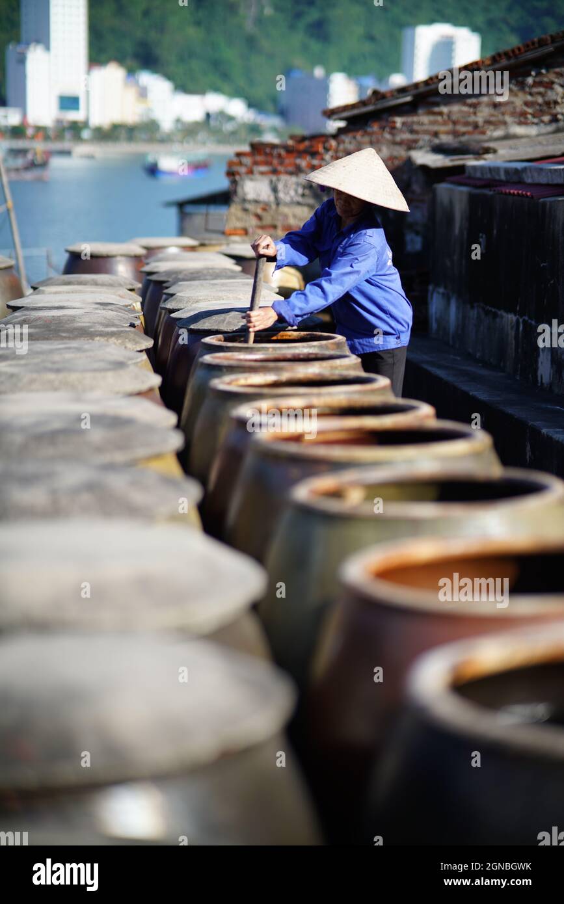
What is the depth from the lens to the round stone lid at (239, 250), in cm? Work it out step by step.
Opposite edges: (219, 252), (252, 250)
Physical size parallel to the image plane ≈ 30.0 cm
Apparent size = sqrt((252 - 219)^2 + (252 - 250)^2) = 33 px
Focal length ≈ 1170 px
Depth = focal length * physical size / apparent size = 1170 * 30.0 / 33 = 1063.6 cm
